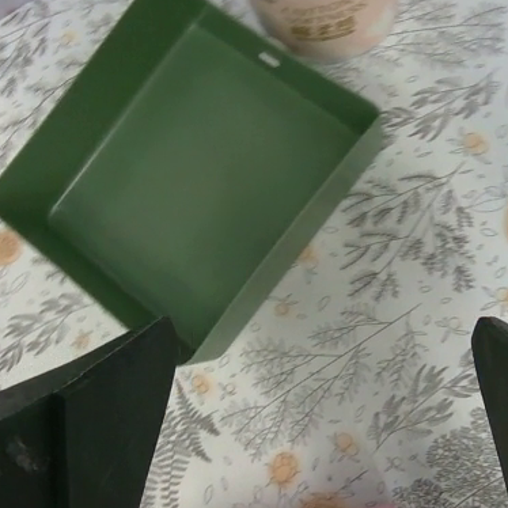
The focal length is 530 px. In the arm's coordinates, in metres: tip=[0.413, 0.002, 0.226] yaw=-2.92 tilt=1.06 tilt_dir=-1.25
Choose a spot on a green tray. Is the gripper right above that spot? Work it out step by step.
Green tray: at (196, 154)
Spot straight below the gripper: (382, 351)
Error right in the image ≈ -0.133 m
Error up in the image ≈ 0.147 m
Image right, in the arm's axes = (cos(yaw), sin(yaw)) = (cos(-2.92), sin(-2.92)) = (-0.976, -0.220)
Image up, in the arm's axes = (-sin(yaw), cos(yaw)) = (0.220, -0.976)
Move = error right × image right + error up × image up = -0.133 × (-0.976, -0.220) + 0.147 × (0.220, -0.976) = (0.162, -0.114) m
New position = tip + move = (0.413, 0.002) + (0.162, -0.114) = (0.575, -0.112) m
Length of the move = √(0.162² + (-0.114)²) = 0.198 m
Lined up (within 0.02 m)? 0.198 ≥ 0.02, so no
